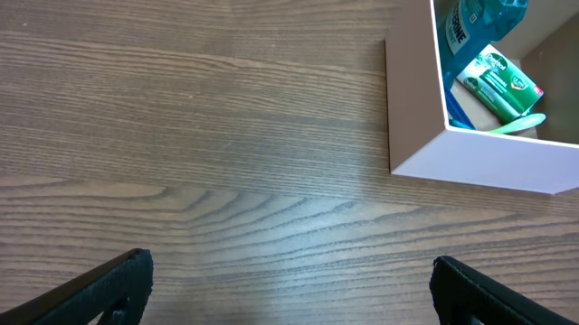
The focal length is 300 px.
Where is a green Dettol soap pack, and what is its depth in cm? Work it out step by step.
Pixel: (493, 78)
Edge pixels: (484, 103), (517, 68)
Size in the image = sqrt((517 - 484)^2 + (103 - 68)^2) = 48 px
Real size: about 5.3 cm
Distance = focal length * real size / size in the image = 300 * 5.3 / 48 = 33.1 cm
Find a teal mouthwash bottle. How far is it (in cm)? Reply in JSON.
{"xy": [479, 21], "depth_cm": 24.1}
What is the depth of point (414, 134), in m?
0.255
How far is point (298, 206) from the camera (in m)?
0.284
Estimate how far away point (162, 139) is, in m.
0.295
